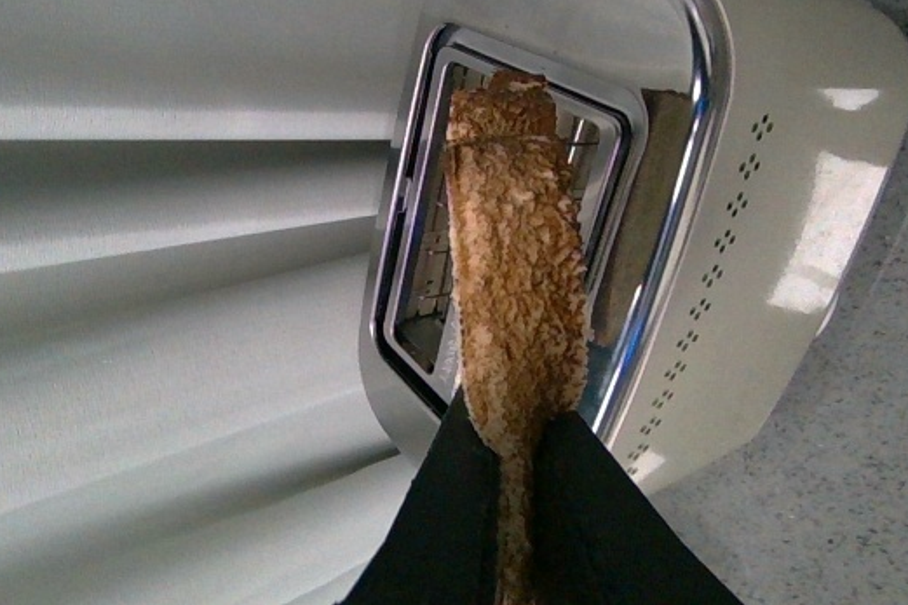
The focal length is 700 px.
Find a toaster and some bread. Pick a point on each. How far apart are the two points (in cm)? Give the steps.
Toaster: pixel (736, 103), depth ≈ 20.7 cm
Bread: pixel (513, 208), depth ≈ 8.4 cm
Gap in the image plane ≈ 8.9 cm
Depth gap = 20.7 - 8.4 = 12.3 cm
Straight-line distance = √(gap in the image plane² + depth gap²) = √(8.9² + 12.3²) = 15.2 cm
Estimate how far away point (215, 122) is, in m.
0.35
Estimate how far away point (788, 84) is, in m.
0.22
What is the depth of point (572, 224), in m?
0.08
